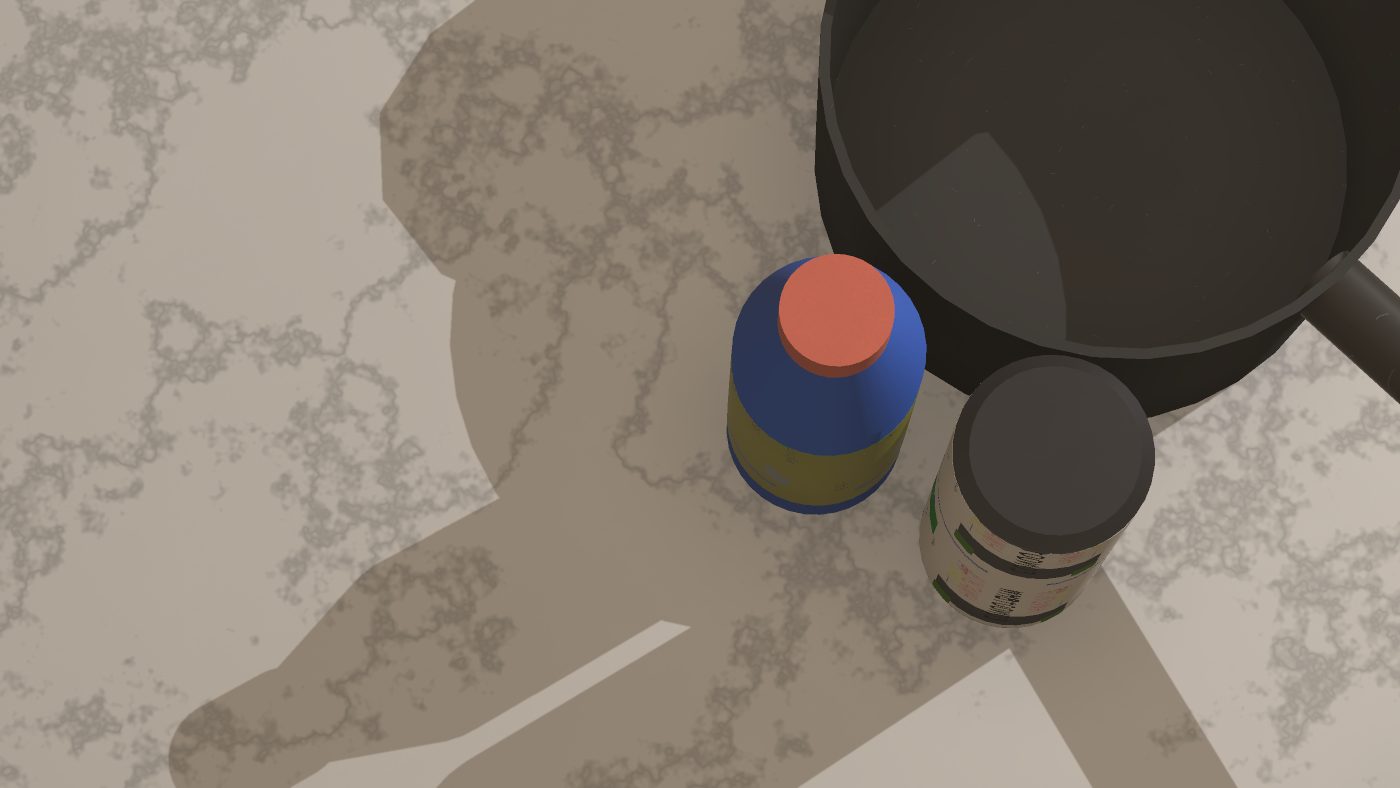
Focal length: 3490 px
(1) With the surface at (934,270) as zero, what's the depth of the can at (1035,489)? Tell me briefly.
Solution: My estimate is -14.7 cm.
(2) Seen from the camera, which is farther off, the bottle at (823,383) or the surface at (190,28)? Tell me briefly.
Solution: I think the surface at (190,28).
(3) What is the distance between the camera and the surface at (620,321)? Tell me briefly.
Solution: 105.2 cm, roughly.
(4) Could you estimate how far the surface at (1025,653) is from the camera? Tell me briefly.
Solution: The depth is 103.1 cm.
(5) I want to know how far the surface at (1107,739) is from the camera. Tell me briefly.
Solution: Approximately 102.6 cm.
